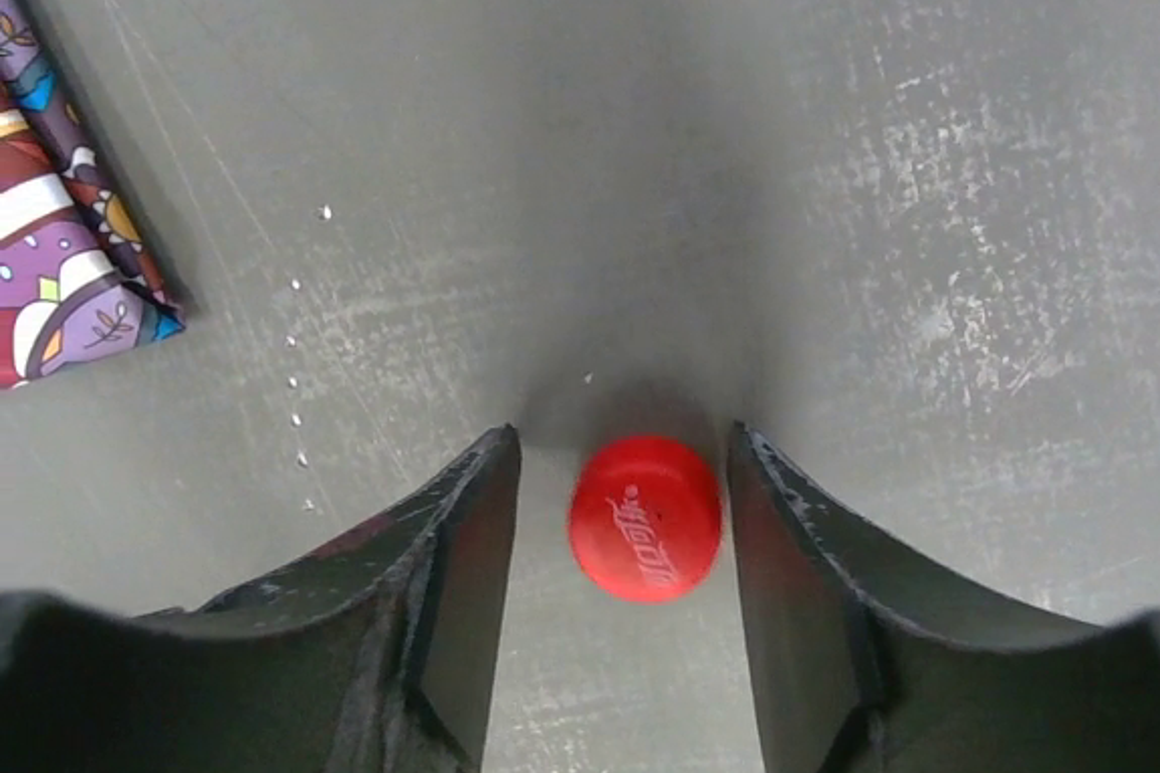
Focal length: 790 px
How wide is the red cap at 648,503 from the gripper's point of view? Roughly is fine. 3 cm
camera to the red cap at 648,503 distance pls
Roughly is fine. 14 cm
